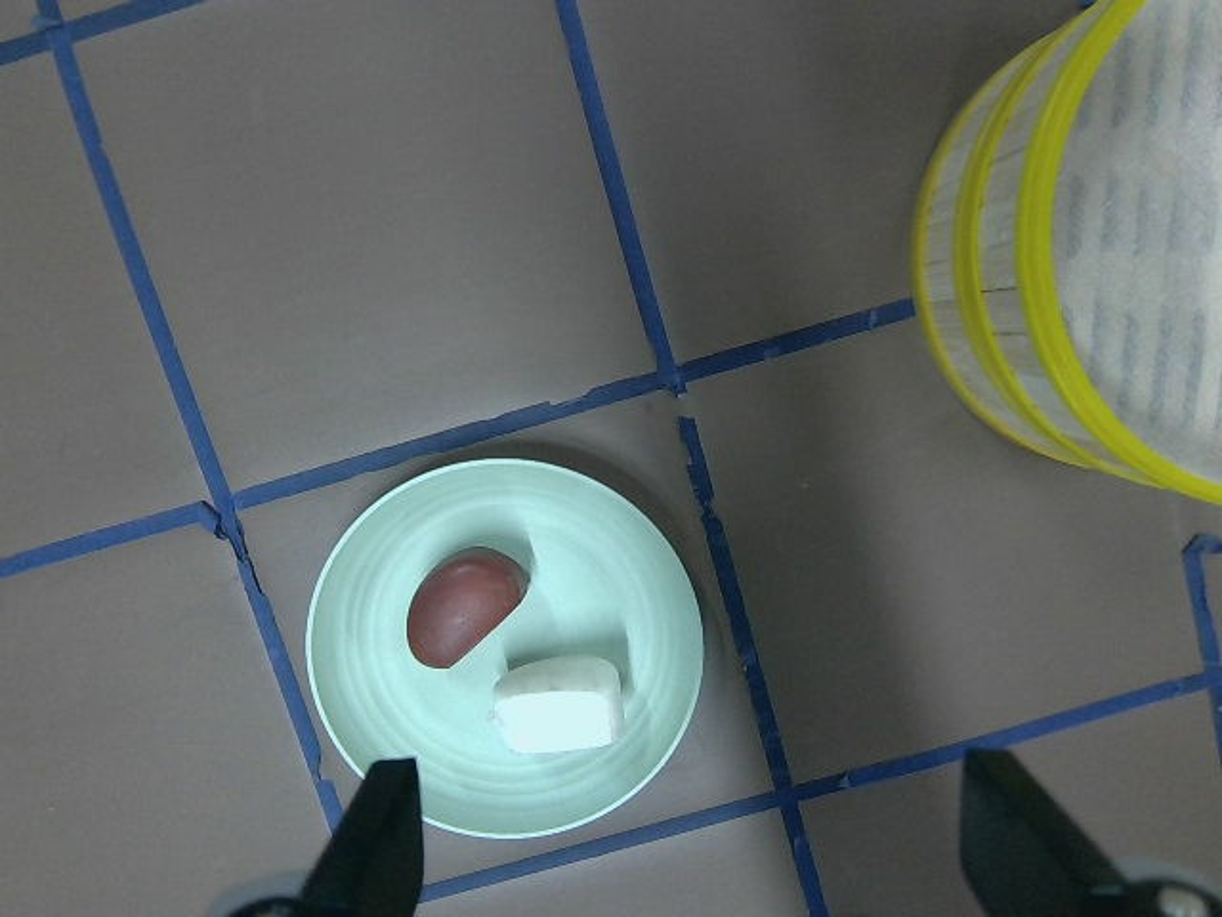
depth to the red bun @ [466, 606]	43 cm
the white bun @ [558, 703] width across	6 cm
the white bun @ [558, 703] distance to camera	43 cm
